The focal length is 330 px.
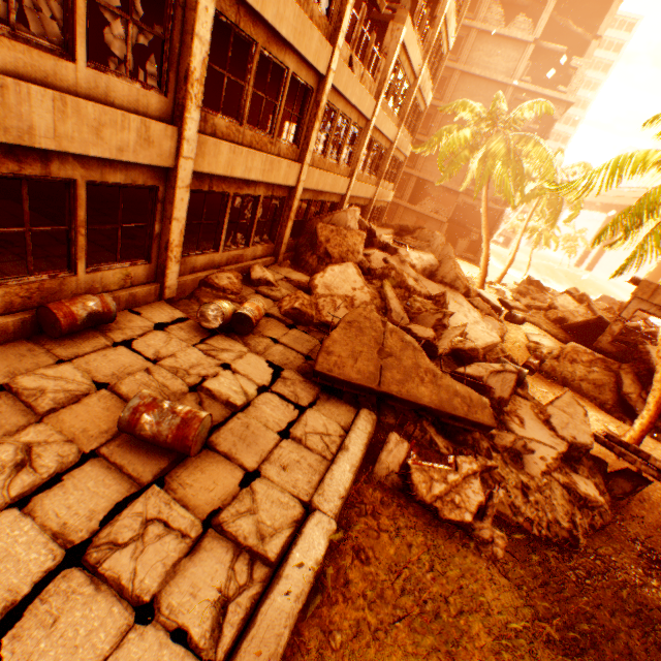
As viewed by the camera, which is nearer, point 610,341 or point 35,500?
point 35,500

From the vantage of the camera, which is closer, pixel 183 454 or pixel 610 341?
pixel 183 454

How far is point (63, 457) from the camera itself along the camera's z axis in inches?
146

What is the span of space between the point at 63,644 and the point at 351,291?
8419 millimetres

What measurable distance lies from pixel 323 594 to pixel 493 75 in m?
39.5

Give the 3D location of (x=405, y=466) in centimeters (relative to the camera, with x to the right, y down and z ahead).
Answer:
(129, 233, 567)

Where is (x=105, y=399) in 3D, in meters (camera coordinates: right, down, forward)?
(-3.13, 0.96, 4.60)

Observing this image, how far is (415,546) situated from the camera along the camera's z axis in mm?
4434

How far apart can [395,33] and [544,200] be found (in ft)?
54.6

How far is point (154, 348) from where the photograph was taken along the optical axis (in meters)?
5.88

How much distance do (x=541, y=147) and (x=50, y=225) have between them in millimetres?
22103

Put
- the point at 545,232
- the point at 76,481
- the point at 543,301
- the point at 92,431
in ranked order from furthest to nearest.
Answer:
the point at 545,232 > the point at 543,301 > the point at 92,431 > the point at 76,481

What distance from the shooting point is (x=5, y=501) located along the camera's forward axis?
3.19 meters

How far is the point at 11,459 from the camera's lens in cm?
351

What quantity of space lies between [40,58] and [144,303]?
409 centimetres

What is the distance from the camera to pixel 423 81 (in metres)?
18.0

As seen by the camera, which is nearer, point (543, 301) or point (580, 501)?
point (580, 501)

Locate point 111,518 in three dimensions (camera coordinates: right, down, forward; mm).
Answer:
(-2239, 1923, 3371)

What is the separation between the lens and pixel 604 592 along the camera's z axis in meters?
5.73

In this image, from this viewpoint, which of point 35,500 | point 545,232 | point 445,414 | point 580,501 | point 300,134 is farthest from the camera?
point 545,232

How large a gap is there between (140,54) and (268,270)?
9.41 meters

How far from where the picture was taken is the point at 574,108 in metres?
63.4

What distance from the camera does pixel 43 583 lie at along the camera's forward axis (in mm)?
2820
